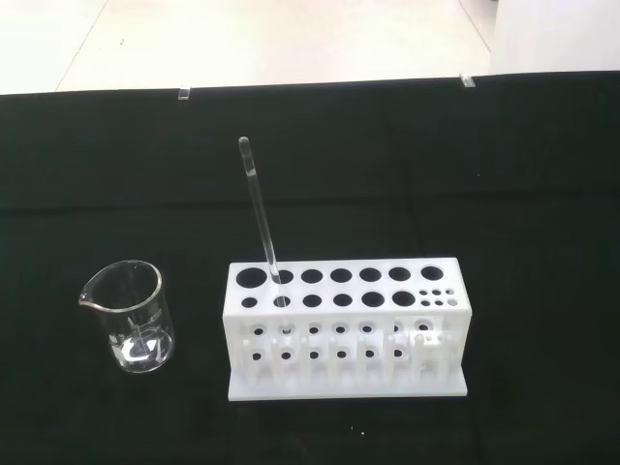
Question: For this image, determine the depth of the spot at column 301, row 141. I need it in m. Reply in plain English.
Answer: The z-distance from the camera to the spot at column 301, row 141 is 0.919 m.

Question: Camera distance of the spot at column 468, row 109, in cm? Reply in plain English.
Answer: The distance between the lens and the spot at column 468, row 109 is 98.7 cm.

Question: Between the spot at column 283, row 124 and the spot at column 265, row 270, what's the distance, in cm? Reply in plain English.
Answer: A string stretched from the spot at column 283, row 124 to the spot at column 265, row 270 would measure 43.1 cm.

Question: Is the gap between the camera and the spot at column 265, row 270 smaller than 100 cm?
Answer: yes

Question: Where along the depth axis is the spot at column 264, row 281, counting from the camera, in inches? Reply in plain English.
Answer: The spot at column 264, row 281 is at a depth of 22.5 in.

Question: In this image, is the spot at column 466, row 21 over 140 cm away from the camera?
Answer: yes

